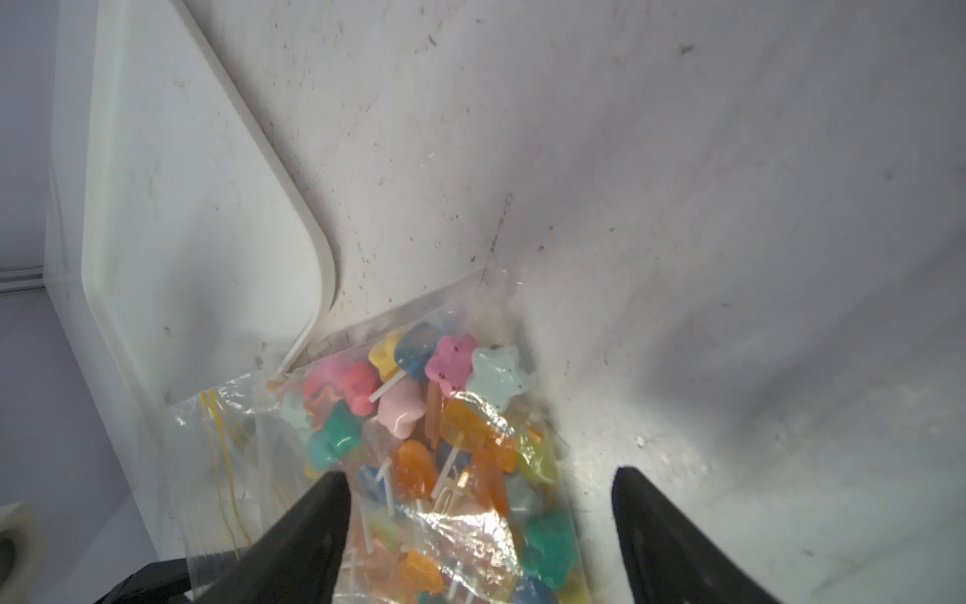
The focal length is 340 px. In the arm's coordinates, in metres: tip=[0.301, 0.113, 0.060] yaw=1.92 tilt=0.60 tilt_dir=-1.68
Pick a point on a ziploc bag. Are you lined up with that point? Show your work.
Ziploc bag: pixel (414, 411)
Where the gripper would land, going straight down: (542, 411)
Gap right in the picture ≈ -0.050 m
Gap up in the picture ≈ -0.005 m
Picture right, in the arm's axes = (cos(yaw), sin(yaw)) = (cos(1.92), sin(1.92)) = (-0.342, 0.940)
Picture up, in the arm's axes = (-sin(yaw), cos(yaw)) = (-0.940, -0.342)
Move = gap right * picture right + gap up * picture up = -0.050 * (-0.342, 0.940) + (-0.005) * (-0.940, -0.342) = (0.022, -0.045) m
Goal = tip + move = (0.301, 0.113) + (0.022, -0.045) = (0.323, 0.068) m
Length of the move = sqrt(0.022^2 + (-0.045)^2) = 0.050 m
Lined up (within 0.02 m)? 0.050 >= 0.02, so no
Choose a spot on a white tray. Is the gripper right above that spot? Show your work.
White tray: pixel (209, 269)
Where the gripper would land, going straight down: (542, 411)
Gap right in the picture ≈ -0.258 m
Gap up in the picture ≈ 0.034 m
Picture right, in the arm's axes = (cos(yaw), sin(yaw)) = (cos(1.92), sin(1.92)) = (-0.342, 0.940)
Picture up, in the arm's axes = (-sin(yaw), cos(yaw)) = (-0.940, -0.342)
Move = gap right * picture right + gap up * picture up = -0.258 * (-0.342, 0.940) + 0.034 * (-0.940, -0.342) = (0.056, -0.254) m
Goal = tip + move = (0.301, 0.113) + (0.056, -0.254) = (0.357, -0.141) m
Length of the move = sqrt(0.056^2 + (-0.254)^2) = 0.260 m
Lined up (within 0.02 m)? 0.260 >= 0.02, so no
